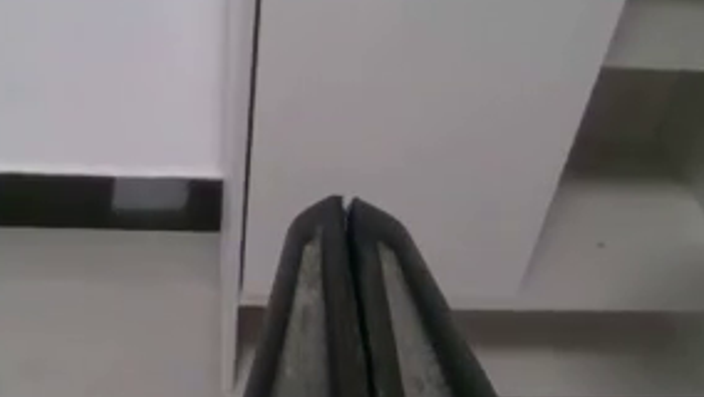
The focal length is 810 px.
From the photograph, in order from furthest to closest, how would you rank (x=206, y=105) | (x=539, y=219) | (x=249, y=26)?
(x=206, y=105)
(x=539, y=219)
(x=249, y=26)

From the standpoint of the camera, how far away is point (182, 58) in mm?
866

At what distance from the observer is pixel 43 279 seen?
870 mm

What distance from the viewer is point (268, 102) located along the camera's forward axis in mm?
602

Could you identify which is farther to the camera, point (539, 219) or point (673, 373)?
point (673, 373)

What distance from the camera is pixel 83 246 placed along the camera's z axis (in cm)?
91.0

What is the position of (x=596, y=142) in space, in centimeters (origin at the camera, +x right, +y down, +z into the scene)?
(28.7, -6.5, 99.4)

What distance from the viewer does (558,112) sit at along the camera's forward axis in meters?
0.655

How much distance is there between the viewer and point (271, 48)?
577mm

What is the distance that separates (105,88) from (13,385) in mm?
335

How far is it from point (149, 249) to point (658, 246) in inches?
22.28

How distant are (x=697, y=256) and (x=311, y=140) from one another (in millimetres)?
484

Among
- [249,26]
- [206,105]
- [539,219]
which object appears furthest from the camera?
[206,105]

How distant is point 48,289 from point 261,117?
404mm

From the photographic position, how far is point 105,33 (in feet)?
2.743

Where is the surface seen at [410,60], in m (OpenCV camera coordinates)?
(0.039, -0.101, 0.604)

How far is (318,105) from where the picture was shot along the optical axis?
24.07 inches

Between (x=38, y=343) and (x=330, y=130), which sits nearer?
(x=330, y=130)

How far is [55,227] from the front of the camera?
928mm

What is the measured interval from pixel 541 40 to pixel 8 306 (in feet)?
1.991

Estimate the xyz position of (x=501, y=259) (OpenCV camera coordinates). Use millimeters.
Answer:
(132, 56, 739)

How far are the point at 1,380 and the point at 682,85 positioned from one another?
2.686ft
